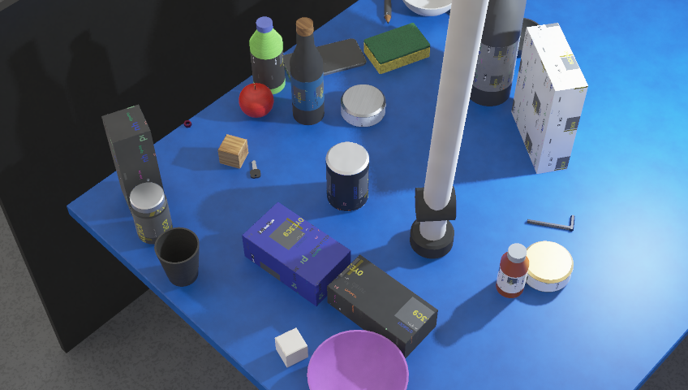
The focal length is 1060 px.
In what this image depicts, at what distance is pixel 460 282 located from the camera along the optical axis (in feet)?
5.843

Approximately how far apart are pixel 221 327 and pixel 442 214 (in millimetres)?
405

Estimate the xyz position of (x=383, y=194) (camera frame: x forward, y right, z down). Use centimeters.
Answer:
(189.6, 7.0, -0.1)

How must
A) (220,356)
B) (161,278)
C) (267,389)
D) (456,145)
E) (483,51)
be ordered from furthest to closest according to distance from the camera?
(220,356) → (483,51) → (161,278) → (267,389) → (456,145)

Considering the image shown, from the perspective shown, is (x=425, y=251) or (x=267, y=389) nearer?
(x=267, y=389)

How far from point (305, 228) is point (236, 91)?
1.332ft

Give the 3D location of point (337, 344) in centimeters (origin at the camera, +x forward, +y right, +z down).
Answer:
(168.0, -1.1, 23.7)

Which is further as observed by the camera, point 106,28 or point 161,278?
point 106,28

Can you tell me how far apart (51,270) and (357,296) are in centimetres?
103.1

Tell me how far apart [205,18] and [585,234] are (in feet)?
3.285

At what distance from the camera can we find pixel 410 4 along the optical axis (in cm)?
213.4

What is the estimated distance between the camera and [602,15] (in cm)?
218.0

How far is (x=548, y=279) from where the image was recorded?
68.58 inches

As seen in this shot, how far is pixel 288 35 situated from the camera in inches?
103.55

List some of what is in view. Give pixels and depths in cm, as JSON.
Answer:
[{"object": "block", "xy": [291, 347], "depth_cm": 166.2}, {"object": "bottle", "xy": [513, 271], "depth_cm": 170.4}]

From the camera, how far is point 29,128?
7.020 feet

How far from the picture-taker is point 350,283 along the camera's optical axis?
171.8 centimetres

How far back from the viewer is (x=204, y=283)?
1782mm
